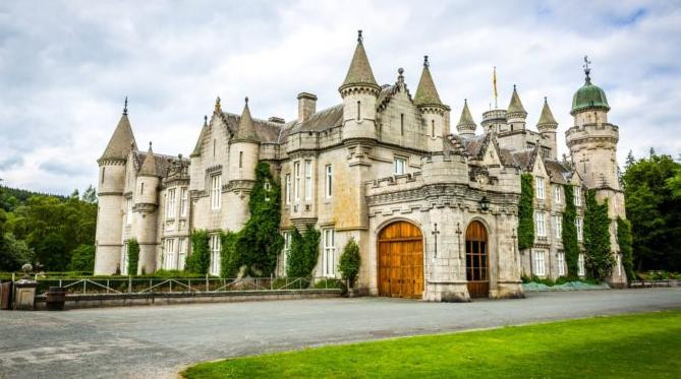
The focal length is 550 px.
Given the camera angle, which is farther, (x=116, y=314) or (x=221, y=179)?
(x=221, y=179)

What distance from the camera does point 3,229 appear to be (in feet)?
188

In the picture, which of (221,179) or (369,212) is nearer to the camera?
(369,212)

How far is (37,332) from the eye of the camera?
12.4 metres

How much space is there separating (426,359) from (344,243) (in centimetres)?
2075

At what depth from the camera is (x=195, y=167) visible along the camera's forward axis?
3906 centimetres

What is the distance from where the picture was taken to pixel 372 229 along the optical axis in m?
29.1

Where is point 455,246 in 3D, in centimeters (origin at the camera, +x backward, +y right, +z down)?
(-2461, 518, 257)

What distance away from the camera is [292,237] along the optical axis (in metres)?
32.0

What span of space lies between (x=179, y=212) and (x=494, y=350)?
34.1 metres

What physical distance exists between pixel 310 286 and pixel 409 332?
1751cm

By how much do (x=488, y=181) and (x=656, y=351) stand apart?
720 inches

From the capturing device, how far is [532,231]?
41781 mm

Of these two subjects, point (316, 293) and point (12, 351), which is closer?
point (12, 351)

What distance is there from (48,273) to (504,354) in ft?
130

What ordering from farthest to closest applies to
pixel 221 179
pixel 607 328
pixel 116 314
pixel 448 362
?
pixel 221 179 > pixel 116 314 > pixel 607 328 > pixel 448 362

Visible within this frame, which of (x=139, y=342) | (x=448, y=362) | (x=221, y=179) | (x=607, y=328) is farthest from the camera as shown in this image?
(x=221, y=179)

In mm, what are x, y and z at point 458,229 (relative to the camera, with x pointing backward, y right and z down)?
(-24891, 5379, 1808)

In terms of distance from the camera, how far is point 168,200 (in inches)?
1657

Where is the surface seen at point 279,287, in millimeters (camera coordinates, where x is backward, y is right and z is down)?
(-28938, -3234, 5175)

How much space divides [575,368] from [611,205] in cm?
4469

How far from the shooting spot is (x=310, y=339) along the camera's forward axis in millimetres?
11547

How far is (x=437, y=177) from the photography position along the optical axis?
82.0ft
